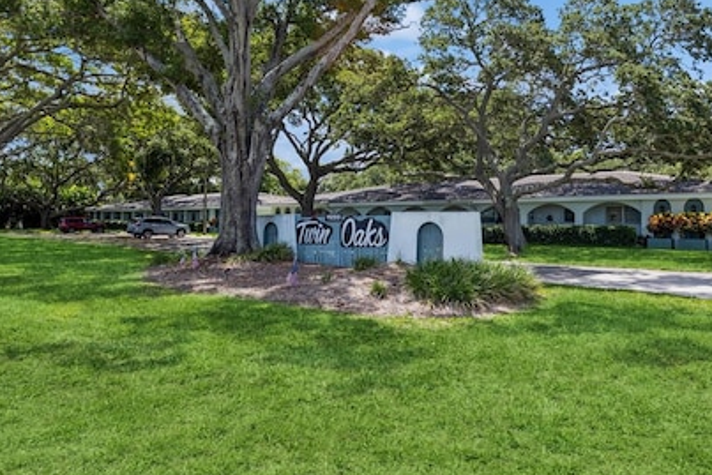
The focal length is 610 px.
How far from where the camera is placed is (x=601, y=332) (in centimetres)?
800

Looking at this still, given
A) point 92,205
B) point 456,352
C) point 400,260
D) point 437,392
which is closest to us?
point 437,392

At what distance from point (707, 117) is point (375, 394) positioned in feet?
59.0

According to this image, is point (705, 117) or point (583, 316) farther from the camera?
point (705, 117)

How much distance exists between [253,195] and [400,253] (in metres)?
5.46

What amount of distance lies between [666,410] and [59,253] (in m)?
21.6

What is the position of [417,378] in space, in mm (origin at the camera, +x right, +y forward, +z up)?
(652, 6314, -1442)

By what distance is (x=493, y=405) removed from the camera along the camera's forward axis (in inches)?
217

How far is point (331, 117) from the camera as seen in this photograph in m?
32.2

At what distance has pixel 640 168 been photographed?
3043 cm

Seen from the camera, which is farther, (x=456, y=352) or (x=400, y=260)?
(x=400, y=260)

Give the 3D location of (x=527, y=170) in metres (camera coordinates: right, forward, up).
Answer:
(7.31, 25.10, 2.86)

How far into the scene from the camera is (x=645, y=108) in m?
19.4

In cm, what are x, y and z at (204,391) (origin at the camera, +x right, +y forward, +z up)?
(-143, 604, -145)

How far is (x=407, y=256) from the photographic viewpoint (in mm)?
13245

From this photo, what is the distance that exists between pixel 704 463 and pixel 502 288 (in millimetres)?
6077

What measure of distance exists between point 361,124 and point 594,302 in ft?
59.7

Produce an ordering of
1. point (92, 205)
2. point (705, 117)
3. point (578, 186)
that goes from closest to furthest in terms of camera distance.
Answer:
1. point (705, 117)
2. point (578, 186)
3. point (92, 205)

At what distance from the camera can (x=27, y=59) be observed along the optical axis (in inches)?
1074

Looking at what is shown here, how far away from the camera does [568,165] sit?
24.0 meters

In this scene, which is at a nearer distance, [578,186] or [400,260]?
[400,260]

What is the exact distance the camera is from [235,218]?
16.7 meters

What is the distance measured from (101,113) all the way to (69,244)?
6269 millimetres
